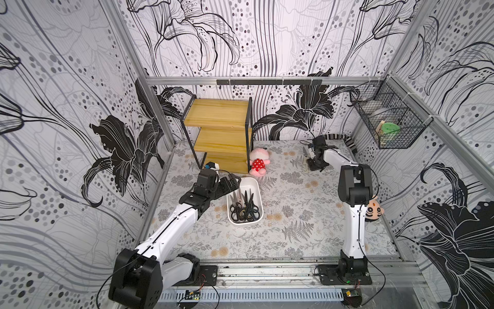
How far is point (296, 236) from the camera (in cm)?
85.4
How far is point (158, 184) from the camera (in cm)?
108.6
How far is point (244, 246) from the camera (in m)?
0.830
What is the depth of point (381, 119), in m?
0.819
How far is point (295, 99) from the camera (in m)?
1.058
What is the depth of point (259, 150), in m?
1.075
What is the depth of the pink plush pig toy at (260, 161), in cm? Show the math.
Edge pixels: (260, 147), (260, 175)
Actual size ≈ 16.4 cm
Size in pixels = 175 − 147 = 28 px
Focal length ≈ 190 px
Distance from the camera = focal length × actual size ÷ size in pixels = 190 × 16.4 ÷ 28 = 111.3 cm
